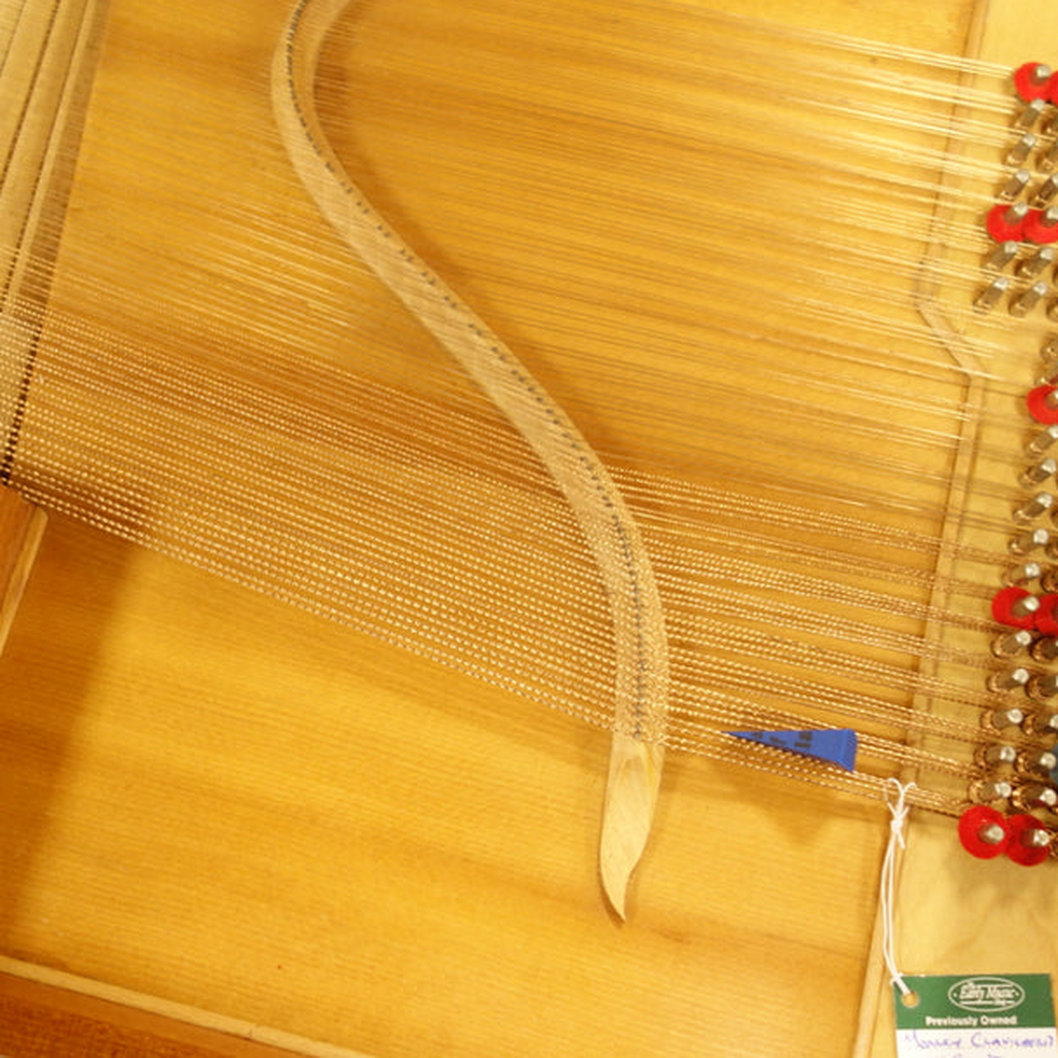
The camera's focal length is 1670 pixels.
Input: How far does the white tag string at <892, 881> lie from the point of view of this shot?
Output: 49.7 centimeters.
